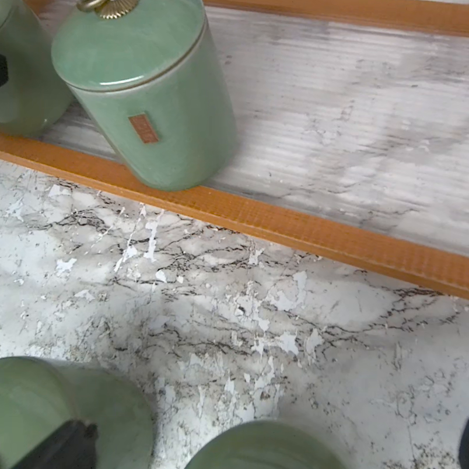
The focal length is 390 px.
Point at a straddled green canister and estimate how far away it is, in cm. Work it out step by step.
Pixel: (135, 58)
Endpoints: (96, 123), (211, 38)
Size in the image = sqrt((211 - 96)^2 + (123 - 38)^2) = 143 px
Actual size ≈ 6.9 cm
Distance from the camera = focal length * actual size / size in the image = 390 * 6.9 / 143 = 18.8 cm
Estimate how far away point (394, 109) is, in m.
0.271
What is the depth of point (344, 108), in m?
0.279
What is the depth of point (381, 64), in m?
0.288
